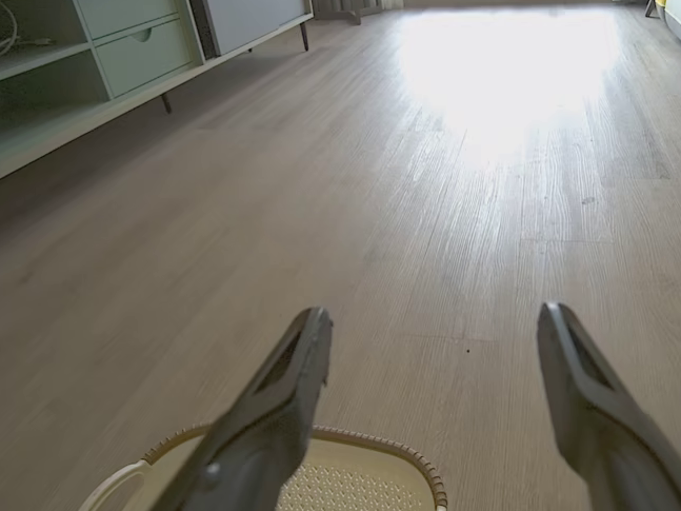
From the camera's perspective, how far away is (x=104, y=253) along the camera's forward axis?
3.891 feet

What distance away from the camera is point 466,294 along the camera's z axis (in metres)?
0.866

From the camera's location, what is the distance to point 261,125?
5.685 feet

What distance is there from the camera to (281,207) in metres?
1.237

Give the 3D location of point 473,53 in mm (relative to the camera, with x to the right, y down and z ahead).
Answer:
(577, -886, 2191)

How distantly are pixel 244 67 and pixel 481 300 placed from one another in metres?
1.928

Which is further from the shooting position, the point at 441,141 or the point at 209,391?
the point at 441,141

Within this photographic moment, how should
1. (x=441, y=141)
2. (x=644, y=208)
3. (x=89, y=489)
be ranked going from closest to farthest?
(x=89, y=489)
(x=644, y=208)
(x=441, y=141)

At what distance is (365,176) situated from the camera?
1.309 metres

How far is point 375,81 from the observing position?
1989 mm

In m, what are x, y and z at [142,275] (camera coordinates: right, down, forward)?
(-0.377, 0.038, 1.087)

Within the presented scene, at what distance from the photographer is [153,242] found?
3.908 feet

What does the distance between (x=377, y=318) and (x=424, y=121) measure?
0.890 m

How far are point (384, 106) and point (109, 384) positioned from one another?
1.211 meters

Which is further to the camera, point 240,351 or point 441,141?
point 441,141

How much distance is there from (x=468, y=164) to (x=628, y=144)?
1.395ft

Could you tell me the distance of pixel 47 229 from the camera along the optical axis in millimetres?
1329
